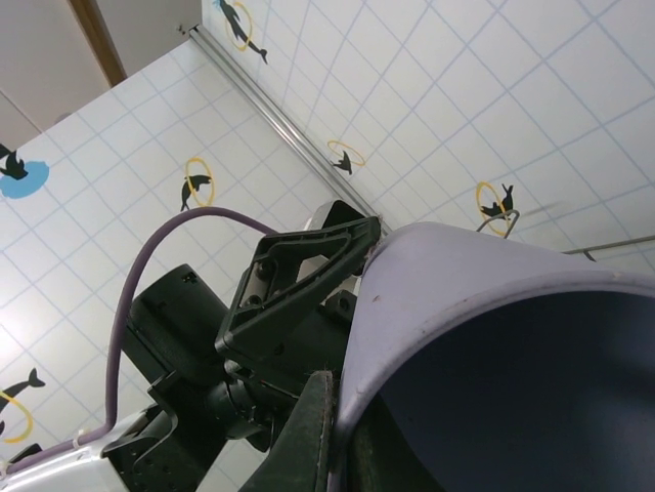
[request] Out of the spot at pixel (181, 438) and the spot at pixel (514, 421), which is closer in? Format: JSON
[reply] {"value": "spot at pixel (514, 421)"}
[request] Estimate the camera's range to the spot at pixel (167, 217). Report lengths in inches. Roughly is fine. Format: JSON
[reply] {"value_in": 33}
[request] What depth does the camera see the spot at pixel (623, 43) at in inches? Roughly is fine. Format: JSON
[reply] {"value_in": 14}
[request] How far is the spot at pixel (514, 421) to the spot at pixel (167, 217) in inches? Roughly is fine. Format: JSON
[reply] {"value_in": 33}
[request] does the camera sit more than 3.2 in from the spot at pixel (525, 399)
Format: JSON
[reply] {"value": true}
